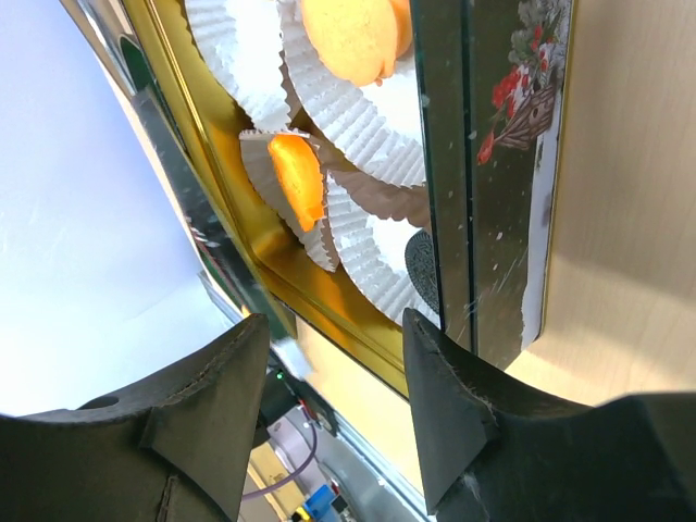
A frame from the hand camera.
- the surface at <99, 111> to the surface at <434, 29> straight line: 25 inches
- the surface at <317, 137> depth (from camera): 7 inches
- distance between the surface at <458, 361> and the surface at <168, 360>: 33 inches
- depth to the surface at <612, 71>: 4 inches
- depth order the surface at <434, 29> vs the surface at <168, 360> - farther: the surface at <168, 360>
